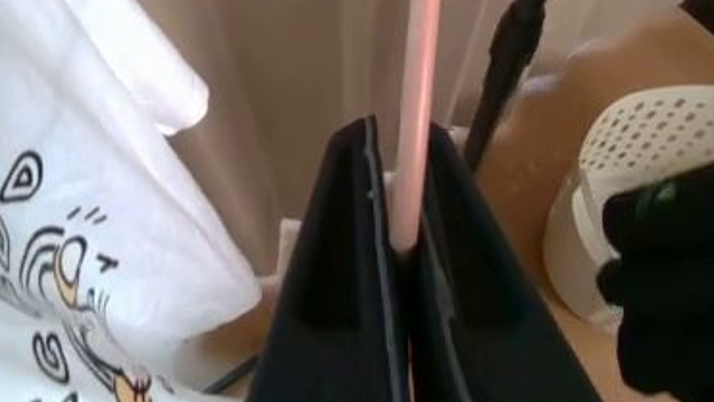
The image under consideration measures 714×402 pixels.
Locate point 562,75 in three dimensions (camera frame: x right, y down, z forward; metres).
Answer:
(0.475, -0.288, 1.428)

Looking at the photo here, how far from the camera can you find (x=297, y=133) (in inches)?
35.75

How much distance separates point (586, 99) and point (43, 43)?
1271 mm

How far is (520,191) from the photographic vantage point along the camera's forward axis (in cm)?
129.5

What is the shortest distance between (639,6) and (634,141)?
40.1 centimetres

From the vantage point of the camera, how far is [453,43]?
0.874 meters

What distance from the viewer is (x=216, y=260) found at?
2.186 feet

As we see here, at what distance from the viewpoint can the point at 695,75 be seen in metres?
1.420

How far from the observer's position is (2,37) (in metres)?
0.303

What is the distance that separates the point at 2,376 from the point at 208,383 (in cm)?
87.7

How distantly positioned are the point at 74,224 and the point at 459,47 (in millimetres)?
615

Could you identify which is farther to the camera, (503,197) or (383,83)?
(503,197)

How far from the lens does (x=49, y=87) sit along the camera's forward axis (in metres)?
0.343

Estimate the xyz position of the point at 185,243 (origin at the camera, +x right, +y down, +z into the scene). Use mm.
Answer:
(-158, 39, 583)

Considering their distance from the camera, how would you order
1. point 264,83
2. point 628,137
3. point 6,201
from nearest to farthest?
point 6,201
point 264,83
point 628,137

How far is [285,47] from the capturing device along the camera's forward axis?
0.710m

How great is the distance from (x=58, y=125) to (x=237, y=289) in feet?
1.450

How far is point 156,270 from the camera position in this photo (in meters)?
0.579

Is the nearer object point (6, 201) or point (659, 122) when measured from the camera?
point (6, 201)

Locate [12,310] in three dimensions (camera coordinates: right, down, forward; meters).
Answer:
(-0.162, 0.052, 0.295)

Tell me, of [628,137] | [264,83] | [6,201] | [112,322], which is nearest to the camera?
[6,201]

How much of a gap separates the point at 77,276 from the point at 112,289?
0.076m
